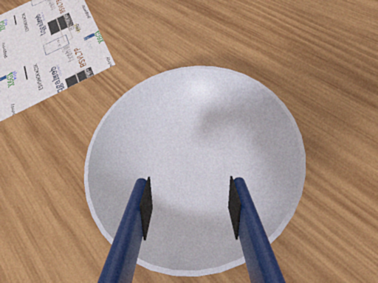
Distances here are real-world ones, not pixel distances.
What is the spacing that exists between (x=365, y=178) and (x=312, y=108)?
69 mm

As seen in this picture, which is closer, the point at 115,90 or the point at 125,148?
the point at 125,148

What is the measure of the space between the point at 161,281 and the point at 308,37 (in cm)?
26.4

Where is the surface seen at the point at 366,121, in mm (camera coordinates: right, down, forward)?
(148, -17, 194)

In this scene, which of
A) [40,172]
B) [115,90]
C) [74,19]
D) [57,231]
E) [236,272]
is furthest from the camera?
[74,19]

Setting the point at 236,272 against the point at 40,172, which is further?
the point at 40,172

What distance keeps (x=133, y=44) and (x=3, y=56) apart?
183 mm

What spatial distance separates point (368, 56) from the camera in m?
0.220

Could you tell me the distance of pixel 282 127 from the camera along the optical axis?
17.4 centimetres

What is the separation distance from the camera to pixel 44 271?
7.24 inches

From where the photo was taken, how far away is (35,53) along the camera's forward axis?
30.2 centimetres

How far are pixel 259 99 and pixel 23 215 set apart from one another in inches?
9.01

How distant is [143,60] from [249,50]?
0.386 feet

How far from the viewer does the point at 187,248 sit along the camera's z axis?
15.8cm

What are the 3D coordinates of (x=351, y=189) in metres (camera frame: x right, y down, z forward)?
(0.121, 0.036, 0.174)

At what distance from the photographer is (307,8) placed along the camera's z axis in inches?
10.21

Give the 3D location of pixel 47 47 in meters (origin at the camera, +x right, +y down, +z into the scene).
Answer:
(-0.184, -0.122, 0.303)

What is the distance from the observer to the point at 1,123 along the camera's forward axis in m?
0.260

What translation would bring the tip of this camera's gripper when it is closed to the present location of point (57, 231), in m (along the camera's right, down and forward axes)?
(-0.111, 0.048, 0.067)

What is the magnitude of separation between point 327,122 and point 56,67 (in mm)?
302

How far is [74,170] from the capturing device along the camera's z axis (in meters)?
0.219

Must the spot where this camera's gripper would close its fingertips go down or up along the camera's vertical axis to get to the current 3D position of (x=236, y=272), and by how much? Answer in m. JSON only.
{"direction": "down", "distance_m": 0.063}

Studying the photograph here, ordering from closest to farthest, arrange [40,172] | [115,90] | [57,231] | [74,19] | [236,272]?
1. [236,272]
2. [57,231]
3. [40,172]
4. [115,90]
5. [74,19]

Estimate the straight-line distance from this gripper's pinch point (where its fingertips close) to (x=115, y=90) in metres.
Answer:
0.171

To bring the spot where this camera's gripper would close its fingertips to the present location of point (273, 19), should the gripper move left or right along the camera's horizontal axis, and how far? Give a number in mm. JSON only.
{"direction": "right", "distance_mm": 95}

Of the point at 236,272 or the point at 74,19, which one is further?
the point at 74,19

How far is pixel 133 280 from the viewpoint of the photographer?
0.171 m
